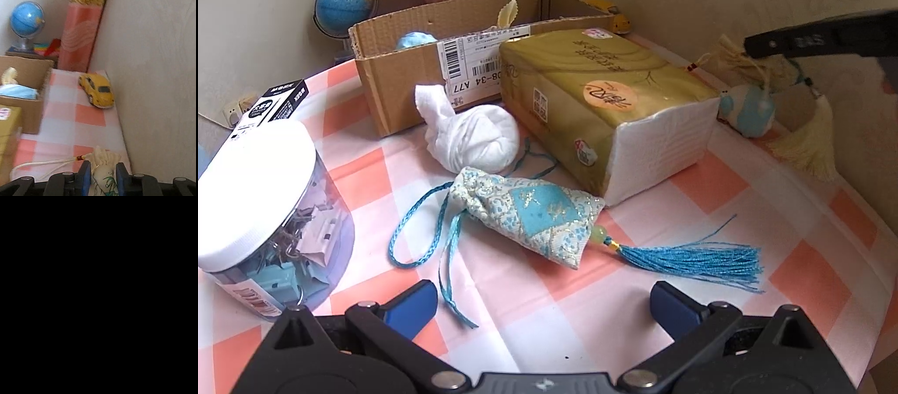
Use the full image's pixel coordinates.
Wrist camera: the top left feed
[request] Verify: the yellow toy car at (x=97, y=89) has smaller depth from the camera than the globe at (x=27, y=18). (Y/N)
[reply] Y
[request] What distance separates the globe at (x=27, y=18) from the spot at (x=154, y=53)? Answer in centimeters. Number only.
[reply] 89.7
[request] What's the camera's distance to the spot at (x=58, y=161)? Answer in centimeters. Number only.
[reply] 24.3
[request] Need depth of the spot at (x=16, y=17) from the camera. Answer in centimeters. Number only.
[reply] 91.8
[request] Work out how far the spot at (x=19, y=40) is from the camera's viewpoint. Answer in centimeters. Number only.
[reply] 106.7
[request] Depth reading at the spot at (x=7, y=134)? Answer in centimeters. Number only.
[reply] 18.7
